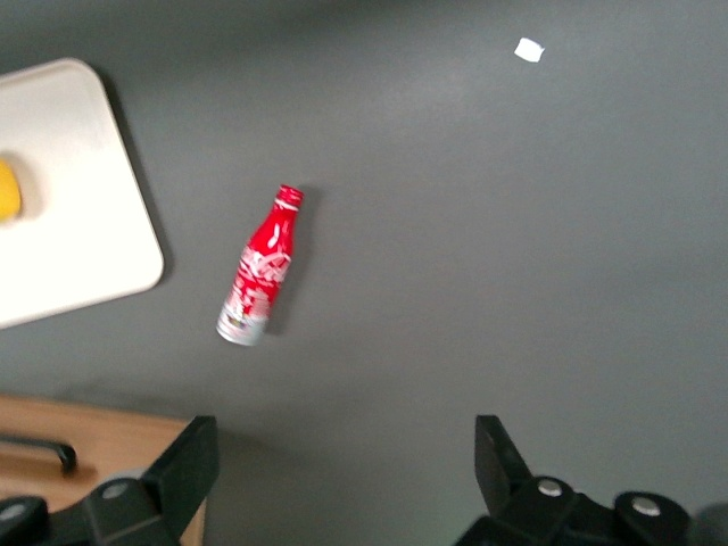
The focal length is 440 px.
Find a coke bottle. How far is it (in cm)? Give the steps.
Location: (259, 270)
Opposite edges: (235, 342), (292, 187)
Span in pixels = √((292 − 235)² + (342 − 187)²) = 165 px
Real span ≈ 18.7 cm
Depth = focal length × real span / span in pixels = 440 × 18.7 / 165 = 49.9 cm
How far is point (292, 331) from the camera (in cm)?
54.5
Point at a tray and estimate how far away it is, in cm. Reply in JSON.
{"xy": [68, 205], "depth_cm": 51.6}
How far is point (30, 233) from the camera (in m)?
0.523
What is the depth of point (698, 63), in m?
0.486
